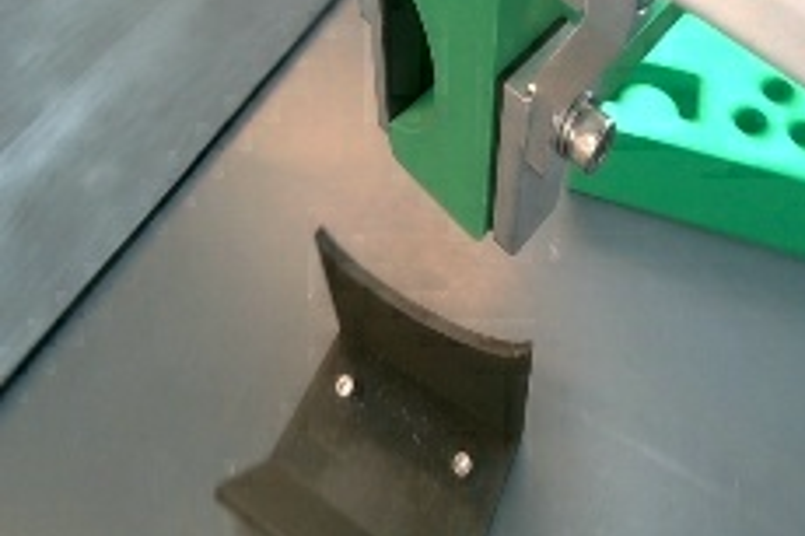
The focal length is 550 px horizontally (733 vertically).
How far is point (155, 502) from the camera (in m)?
0.299
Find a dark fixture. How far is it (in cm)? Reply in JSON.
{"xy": [386, 450], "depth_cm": 29.8}
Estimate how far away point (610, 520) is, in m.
0.282
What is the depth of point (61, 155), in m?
0.364
